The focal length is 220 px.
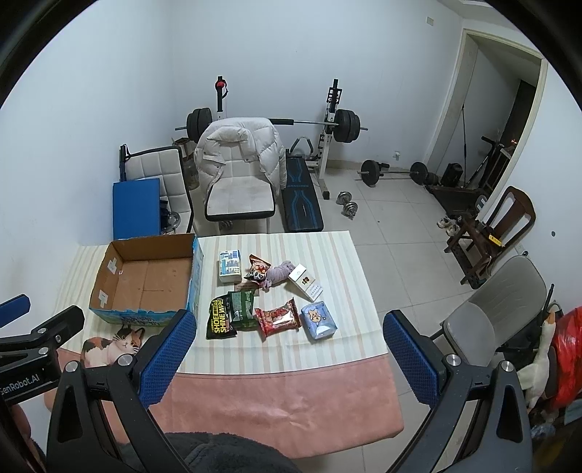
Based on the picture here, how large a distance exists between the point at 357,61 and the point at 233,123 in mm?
1329

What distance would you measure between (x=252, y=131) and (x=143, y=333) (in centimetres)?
122.5

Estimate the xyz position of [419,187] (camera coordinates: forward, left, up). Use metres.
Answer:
(2.356, -1.597, 0.700)

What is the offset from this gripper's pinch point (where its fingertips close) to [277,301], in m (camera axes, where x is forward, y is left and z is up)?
(0.484, 0.033, -0.120)

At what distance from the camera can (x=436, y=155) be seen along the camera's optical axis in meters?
2.217

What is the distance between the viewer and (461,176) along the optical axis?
2.456 m

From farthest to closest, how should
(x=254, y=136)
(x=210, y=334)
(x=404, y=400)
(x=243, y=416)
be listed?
1. (x=254, y=136)
2. (x=404, y=400)
3. (x=210, y=334)
4. (x=243, y=416)

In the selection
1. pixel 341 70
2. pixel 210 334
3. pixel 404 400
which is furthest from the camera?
pixel 341 70

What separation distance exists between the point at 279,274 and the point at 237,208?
2.516 ft

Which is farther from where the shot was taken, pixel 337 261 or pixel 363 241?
pixel 363 241

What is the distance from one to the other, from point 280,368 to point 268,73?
2.057 meters

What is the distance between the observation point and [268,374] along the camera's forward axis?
47.9 centimetres

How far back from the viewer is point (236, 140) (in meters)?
1.265

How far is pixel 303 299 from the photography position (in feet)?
2.042

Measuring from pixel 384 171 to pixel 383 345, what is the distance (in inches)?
93.31

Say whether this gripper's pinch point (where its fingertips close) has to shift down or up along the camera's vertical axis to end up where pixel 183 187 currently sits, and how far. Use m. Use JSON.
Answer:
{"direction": "up", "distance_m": 0.352}

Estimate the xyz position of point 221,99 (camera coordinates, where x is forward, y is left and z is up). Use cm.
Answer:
(146.8, 53.6, 116.8)

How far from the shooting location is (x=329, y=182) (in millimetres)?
2185

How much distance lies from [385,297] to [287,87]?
1896mm

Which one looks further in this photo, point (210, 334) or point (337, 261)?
point (337, 261)

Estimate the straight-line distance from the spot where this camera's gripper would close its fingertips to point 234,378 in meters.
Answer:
0.460

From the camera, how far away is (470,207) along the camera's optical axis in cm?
186.0

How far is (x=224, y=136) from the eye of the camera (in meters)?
1.227

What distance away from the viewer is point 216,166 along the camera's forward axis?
1.348 m

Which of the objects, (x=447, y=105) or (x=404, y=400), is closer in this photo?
(x=404, y=400)

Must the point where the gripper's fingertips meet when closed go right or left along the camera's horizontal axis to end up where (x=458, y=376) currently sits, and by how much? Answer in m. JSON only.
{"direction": "right", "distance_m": 0.062}

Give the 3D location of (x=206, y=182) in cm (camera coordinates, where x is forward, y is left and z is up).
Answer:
(140.2, 55.5, 42.4)
